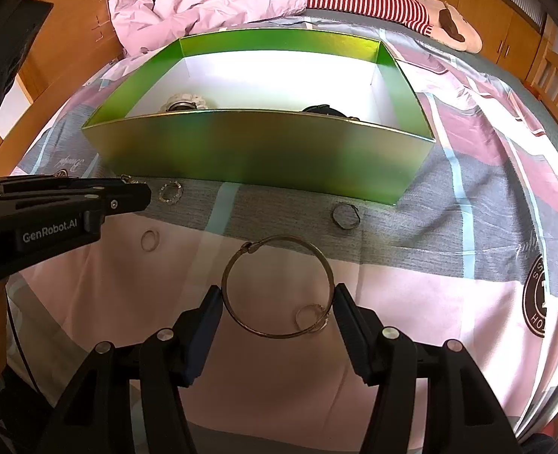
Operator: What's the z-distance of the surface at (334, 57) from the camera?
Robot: 229 millimeters
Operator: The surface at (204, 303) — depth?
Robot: 95 millimeters
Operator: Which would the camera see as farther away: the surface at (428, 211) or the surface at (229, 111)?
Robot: The surface at (428, 211)
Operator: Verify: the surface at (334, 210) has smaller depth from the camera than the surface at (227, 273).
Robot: No
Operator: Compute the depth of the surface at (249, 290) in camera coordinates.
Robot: 144 millimeters
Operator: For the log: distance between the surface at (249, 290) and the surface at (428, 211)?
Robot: 157 millimeters
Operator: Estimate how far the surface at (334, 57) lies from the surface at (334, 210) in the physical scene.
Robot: 214 millimeters
